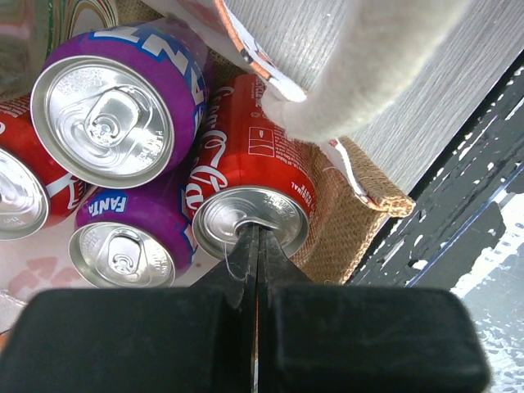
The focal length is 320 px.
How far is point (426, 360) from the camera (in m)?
0.030
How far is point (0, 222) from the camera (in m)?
0.151
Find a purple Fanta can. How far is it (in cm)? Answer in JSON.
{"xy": [119, 97], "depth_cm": 12.1}
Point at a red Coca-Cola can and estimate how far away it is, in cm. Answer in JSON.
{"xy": [250, 176], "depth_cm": 13.2}
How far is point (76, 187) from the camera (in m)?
0.157
